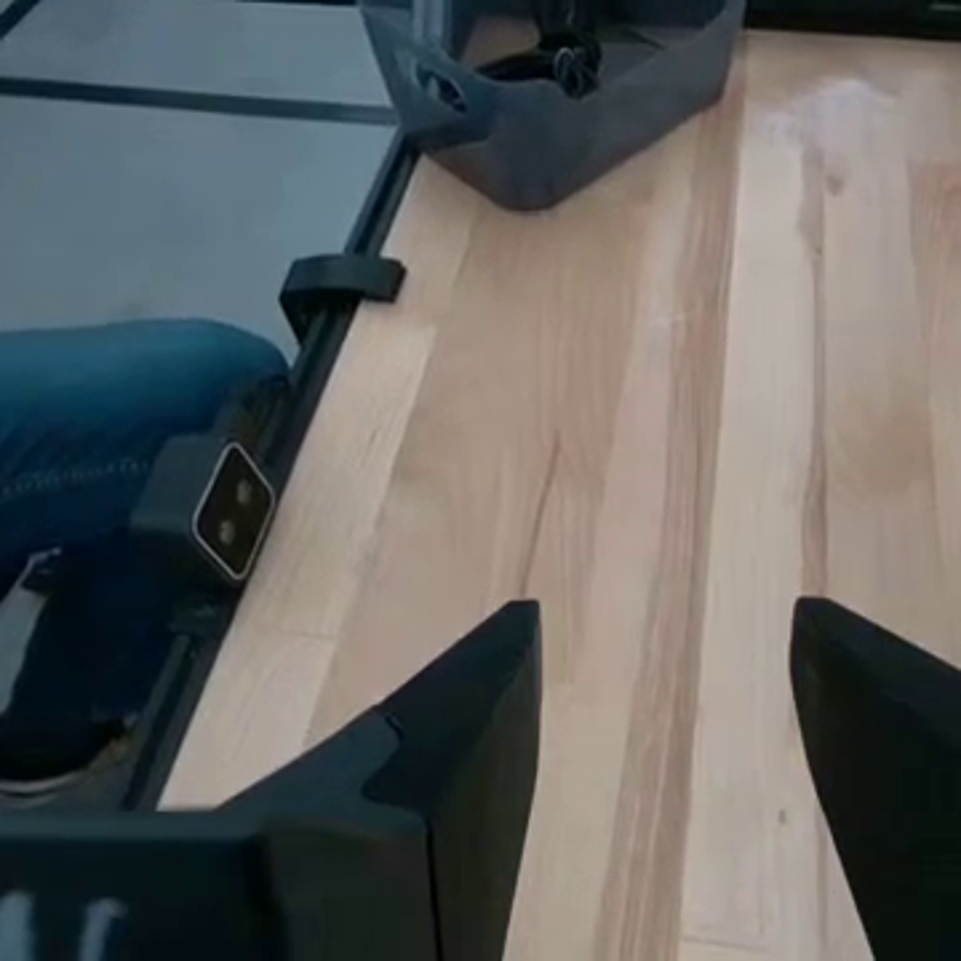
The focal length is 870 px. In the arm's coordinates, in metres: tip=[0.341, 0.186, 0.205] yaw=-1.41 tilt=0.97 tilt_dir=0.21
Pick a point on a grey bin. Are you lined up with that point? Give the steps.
Grey bin: at (527, 137)
Going straight down, the gripper lands at: (666, 912)
Gap right in the image ≈ -0.049 m
Gap up in the image ≈ 0.342 m
Image right, in the arm's axes = (cos(yaw), sin(yaw)) = (cos(-1.41), sin(-1.41)) = (0.160, -0.987)
Image up, in the arm's axes = (-sin(yaw), cos(yaw)) = (0.987, 0.160)
Move = gap right × image right + gap up × image up = -0.049 × (0.160, -0.987) + 0.342 × (0.987, 0.160) = (0.330, 0.103) m
Goal = tip + move = (0.341, 0.186) + (0.330, 0.103) = (0.671, 0.289) m
Length of the move = √(0.330² + 0.103²) = 0.346 m
Lined up (within 0.02 m)? 0.346 ≥ 0.02, so no
